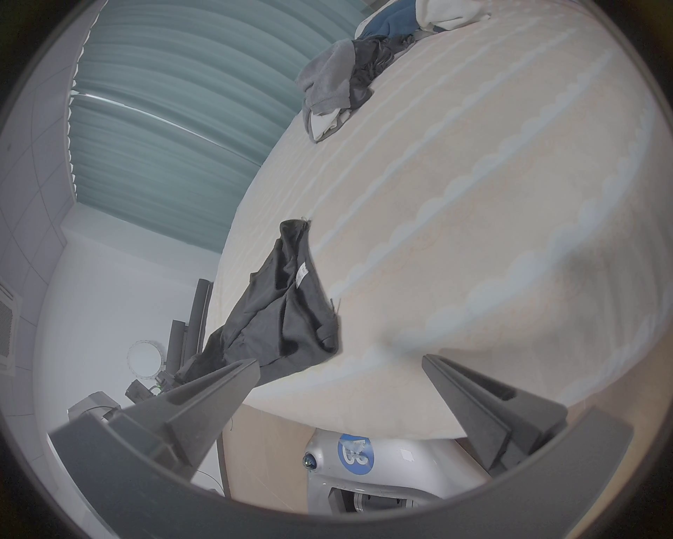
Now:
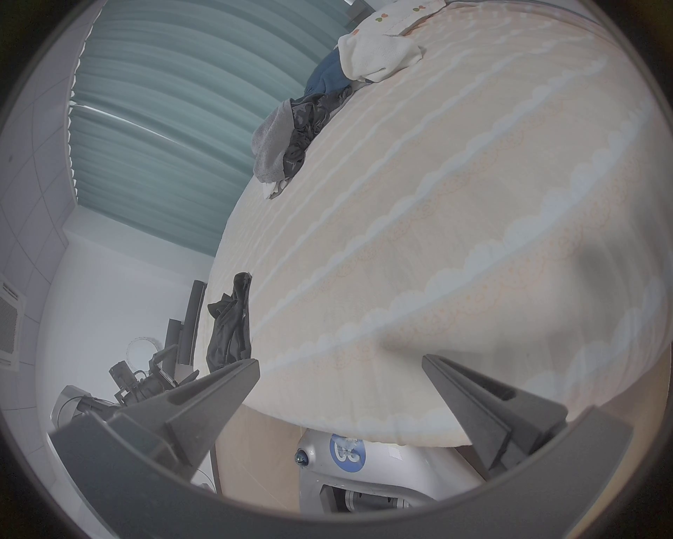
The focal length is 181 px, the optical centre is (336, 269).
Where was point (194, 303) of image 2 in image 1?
[199, 302]
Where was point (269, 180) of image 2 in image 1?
[330, 108]
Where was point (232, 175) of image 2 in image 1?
[242, 165]
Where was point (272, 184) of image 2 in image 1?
[332, 115]
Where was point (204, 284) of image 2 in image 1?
[210, 283]
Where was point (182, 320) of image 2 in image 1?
[186, 321]
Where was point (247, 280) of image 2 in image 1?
[301, 228]
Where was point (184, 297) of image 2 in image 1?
[188, 296]
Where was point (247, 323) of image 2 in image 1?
[315, 281]
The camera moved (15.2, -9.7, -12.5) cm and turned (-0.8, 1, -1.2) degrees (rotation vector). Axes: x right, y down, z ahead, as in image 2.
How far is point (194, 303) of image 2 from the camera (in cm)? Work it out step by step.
Match in image 1: (199, 302)
Lens distortion: too large to triangulate
Depth ≈ 215.0 cm
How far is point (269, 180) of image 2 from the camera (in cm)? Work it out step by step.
Match in image 1: (330, 108)
Lens distortion: too large to triangulate
Depth ≈ 39.5 cm
